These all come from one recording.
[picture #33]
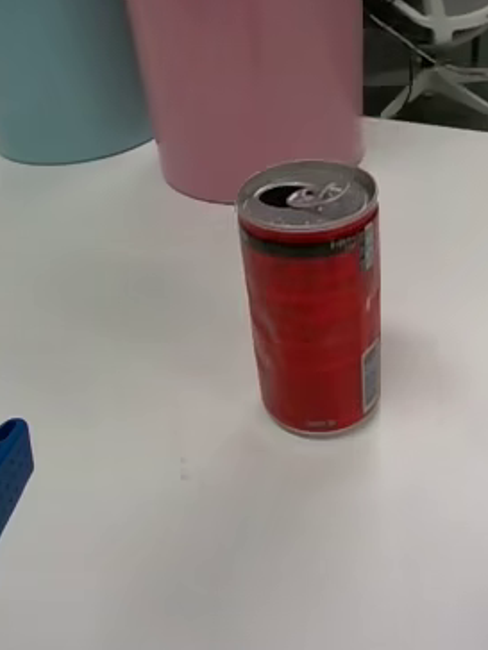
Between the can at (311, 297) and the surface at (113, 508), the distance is 113 mm.
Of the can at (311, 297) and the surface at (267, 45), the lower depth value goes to the can at (311, 297).
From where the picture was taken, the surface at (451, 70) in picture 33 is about 2520 mm away.
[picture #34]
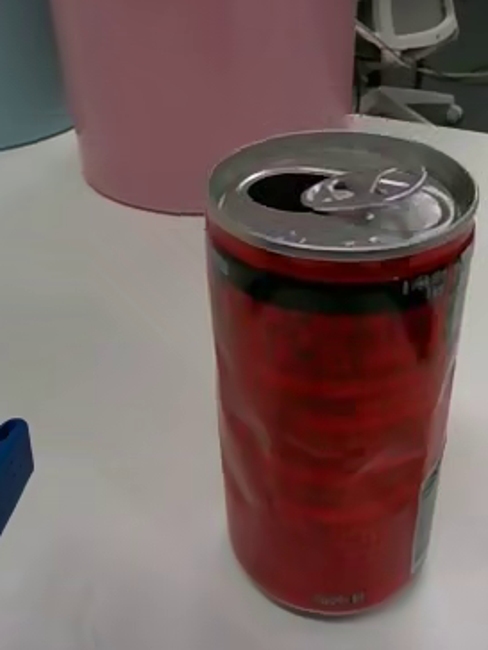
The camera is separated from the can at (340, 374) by 127 mm.
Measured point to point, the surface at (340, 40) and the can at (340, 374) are 241 mm apart.
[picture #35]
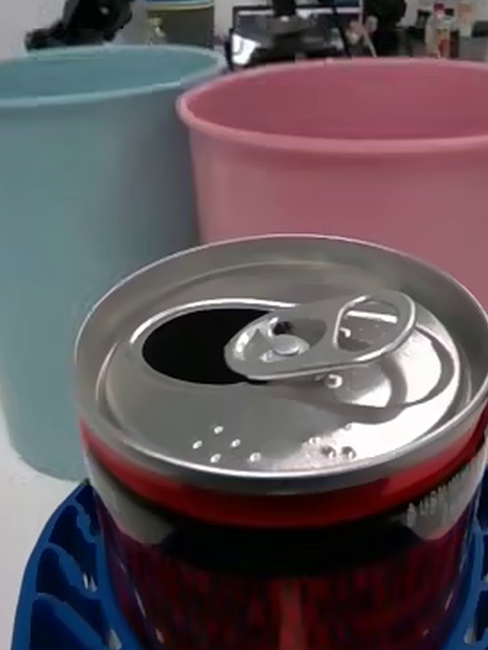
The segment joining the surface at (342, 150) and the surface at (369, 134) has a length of 151 mm.
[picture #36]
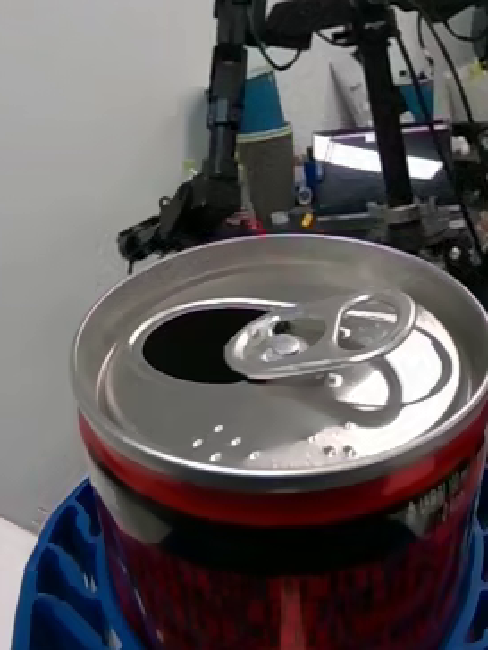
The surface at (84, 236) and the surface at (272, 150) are 559 mm apart.
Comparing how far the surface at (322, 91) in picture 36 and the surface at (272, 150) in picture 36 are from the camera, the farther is the surface at (322, 91) in picture 36.
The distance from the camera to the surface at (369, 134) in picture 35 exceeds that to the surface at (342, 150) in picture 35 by 140 mm.
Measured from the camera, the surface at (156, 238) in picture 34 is 321 mm away.
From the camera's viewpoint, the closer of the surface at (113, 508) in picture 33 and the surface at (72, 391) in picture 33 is the surface at (113, 508) in picture 33.
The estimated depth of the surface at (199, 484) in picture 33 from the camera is 286 mm.
